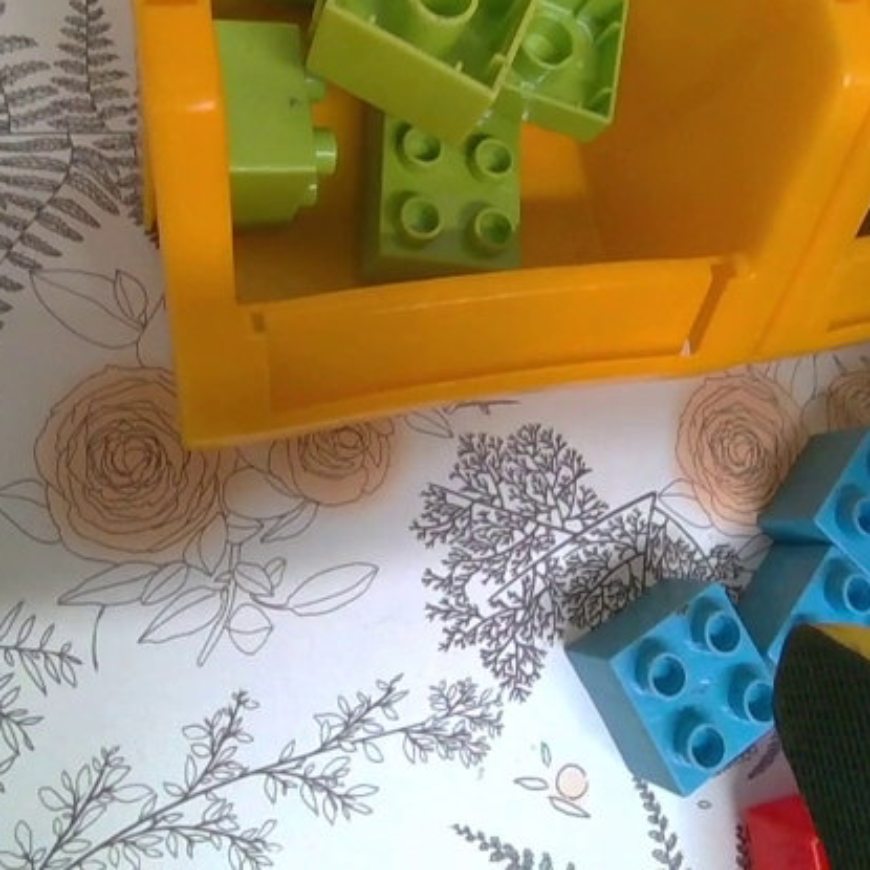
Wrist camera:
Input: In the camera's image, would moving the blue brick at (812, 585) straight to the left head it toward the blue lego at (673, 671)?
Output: yes
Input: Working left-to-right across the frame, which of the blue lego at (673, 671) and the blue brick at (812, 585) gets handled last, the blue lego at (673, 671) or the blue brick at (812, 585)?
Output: the blue brick
